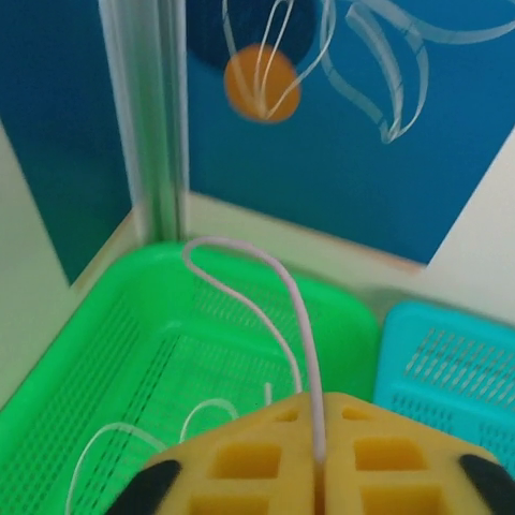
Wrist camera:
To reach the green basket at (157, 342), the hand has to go left.
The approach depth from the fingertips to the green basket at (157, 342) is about 283 mm.
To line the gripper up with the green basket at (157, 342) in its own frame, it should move 166 mm to the left and 196 mm down.
